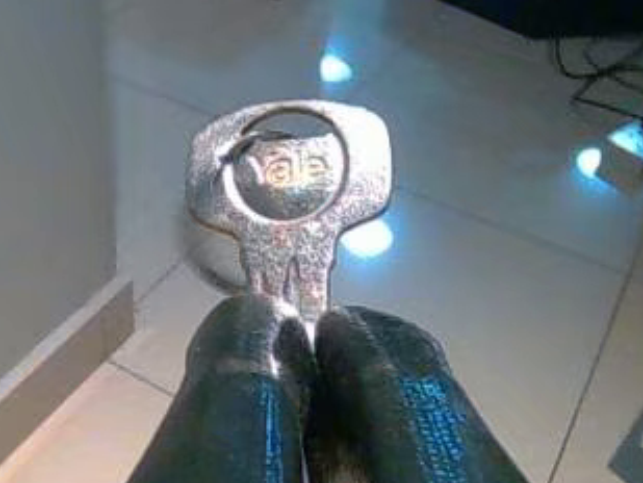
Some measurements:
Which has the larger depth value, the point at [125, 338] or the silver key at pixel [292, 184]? The point at [125, 338].
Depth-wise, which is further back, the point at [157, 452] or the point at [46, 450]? The point at [46, 450].
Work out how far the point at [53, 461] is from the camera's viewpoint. 866 mm.
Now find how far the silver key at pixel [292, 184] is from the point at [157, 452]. 57 mm.
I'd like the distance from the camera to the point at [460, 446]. 68 mm.
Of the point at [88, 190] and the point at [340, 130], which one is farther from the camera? The point at [88, 190].
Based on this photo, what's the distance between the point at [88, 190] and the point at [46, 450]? 284 mm.
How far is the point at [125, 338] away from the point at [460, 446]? 950 mm.
